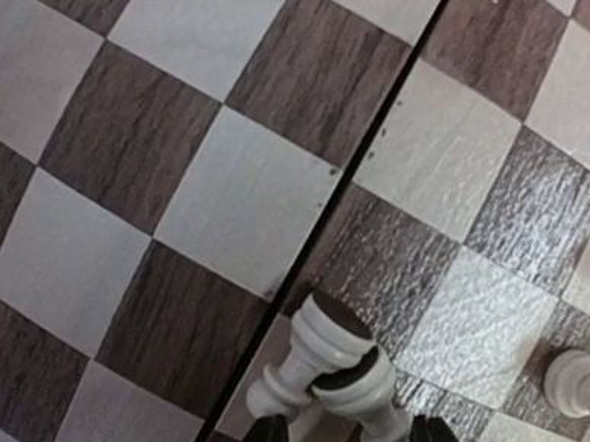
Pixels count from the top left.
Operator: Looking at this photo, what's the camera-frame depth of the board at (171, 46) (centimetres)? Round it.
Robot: Approx. 10 cm
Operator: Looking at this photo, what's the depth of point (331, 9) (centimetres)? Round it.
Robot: Approx. 10 cm
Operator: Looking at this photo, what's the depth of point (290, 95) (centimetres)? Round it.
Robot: Approx. 10 cm
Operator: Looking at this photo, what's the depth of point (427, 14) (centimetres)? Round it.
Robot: Approx. 10 cm
